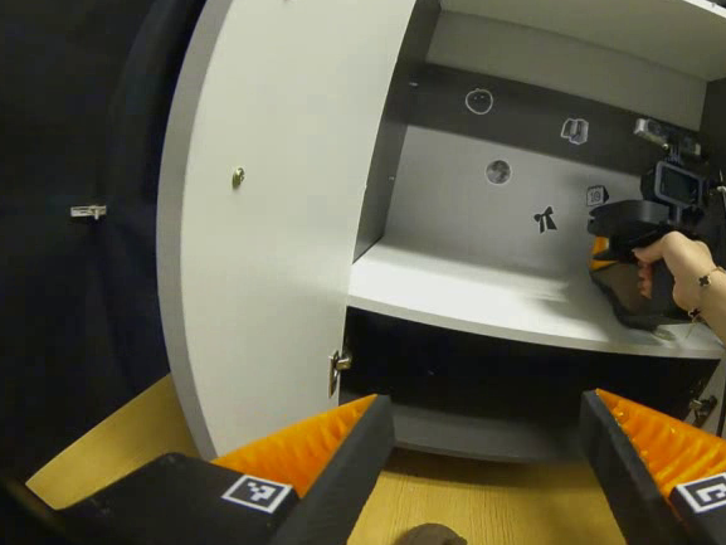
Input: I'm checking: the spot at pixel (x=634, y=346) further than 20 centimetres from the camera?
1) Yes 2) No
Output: 1
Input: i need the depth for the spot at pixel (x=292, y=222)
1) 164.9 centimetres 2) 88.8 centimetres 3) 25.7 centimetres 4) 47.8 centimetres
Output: 3
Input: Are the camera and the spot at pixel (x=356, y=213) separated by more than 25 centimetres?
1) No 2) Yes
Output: 2
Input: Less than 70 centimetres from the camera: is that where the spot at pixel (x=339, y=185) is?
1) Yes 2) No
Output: 1
